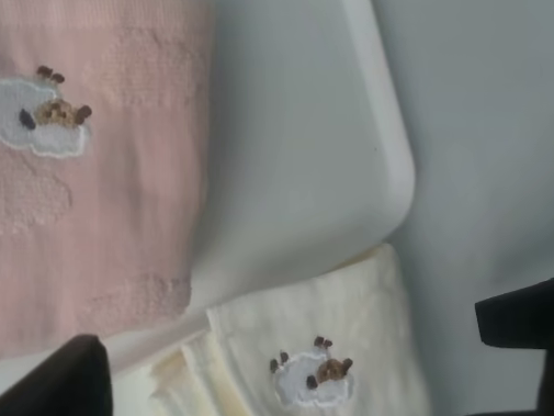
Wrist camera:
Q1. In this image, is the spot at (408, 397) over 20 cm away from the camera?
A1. Yes.

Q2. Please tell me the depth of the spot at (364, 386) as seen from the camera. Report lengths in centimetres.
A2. Its depth is about 32.6 cm.

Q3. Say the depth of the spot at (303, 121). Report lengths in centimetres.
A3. The depth is 29.9 cm.

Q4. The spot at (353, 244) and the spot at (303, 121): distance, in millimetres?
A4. Estimated: 64 mm.

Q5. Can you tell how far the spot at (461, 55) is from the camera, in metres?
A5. The camera is 0.344 m from the spot at (461, 55).

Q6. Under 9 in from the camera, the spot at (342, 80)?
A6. No.

